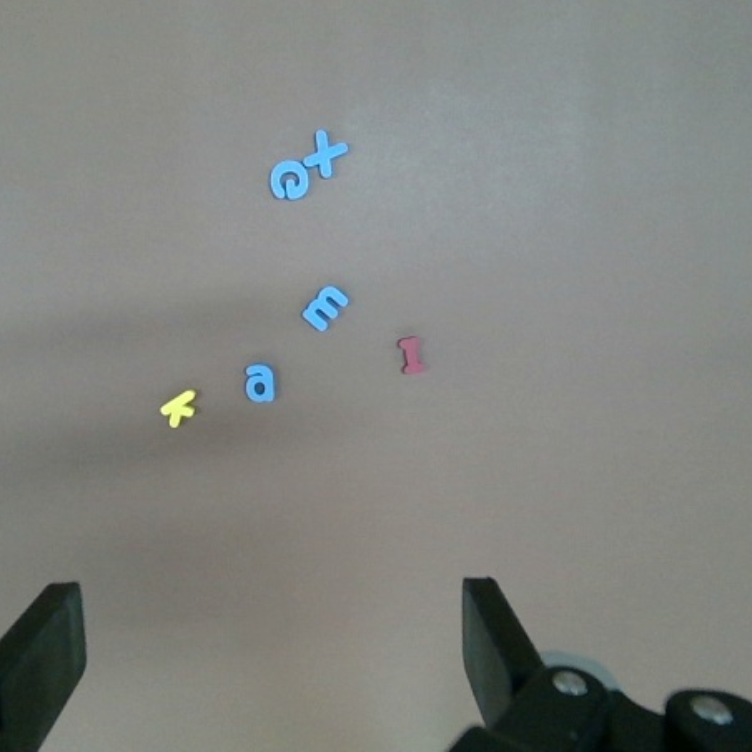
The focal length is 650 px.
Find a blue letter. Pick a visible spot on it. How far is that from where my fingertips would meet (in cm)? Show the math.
Where the fingertips would meet: at (274, 589), depth ≈ 16.4 cm
Blue letter: at (330, 295), depth ≈ 55.0 cm
Ahead = object depth − fingertip depth = 55.0 − 16.4 = 38.6 cm
Right of the fingertips ≈ 2.2 cm
Down from the fingertips ≈ -11.1 cm
Distance = √(ahead² + right² + down²) = √(38.6² + 2.2² + (-11.1)²) = 40.2 cm
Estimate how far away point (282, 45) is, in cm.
51.4
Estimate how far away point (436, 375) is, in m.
0.57
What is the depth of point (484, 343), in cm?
56.1
